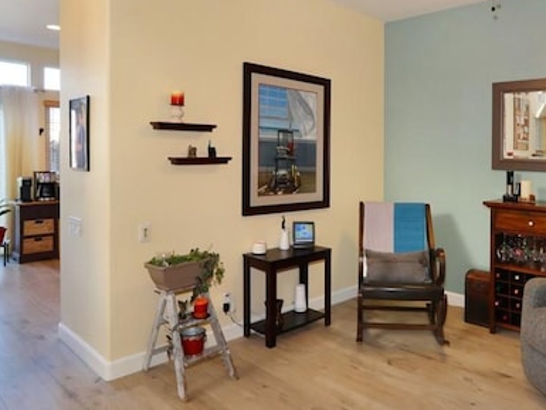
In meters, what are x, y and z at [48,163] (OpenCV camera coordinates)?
(-3.09, -0.58, 7.11)

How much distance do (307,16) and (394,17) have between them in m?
1.07

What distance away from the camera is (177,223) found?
10.9 feet

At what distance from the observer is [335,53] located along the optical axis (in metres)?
4.29

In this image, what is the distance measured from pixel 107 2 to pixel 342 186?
8.01 ft

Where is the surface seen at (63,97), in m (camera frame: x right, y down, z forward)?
(-1.45, -0.76, 3.55)

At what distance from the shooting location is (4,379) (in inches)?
122

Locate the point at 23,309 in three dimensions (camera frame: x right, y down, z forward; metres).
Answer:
(-2.16, 0.92, 4.49)

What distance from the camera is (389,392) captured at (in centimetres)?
274

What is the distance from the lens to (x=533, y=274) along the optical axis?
336 centimetres

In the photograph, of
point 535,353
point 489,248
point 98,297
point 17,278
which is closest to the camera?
point 535,353

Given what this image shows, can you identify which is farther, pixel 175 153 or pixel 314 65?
pixel 314 65

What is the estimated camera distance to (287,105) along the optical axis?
392 centimetres

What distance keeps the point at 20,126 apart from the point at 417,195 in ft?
17.4

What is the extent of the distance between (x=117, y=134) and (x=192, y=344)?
1350 millimetres

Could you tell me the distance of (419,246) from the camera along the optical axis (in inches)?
152

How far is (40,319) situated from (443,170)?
3.72 metres

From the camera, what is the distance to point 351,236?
14.9 feet

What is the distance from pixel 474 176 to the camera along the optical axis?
4076 millimetres

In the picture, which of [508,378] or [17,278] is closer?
[508,378]

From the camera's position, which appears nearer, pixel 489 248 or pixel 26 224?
pixel 489 248

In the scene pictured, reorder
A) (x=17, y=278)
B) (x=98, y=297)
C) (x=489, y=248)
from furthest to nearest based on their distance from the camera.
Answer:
(x=17, y=278) > (x=489, y=248) > (x=98, y=297)

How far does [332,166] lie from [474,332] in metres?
1.87
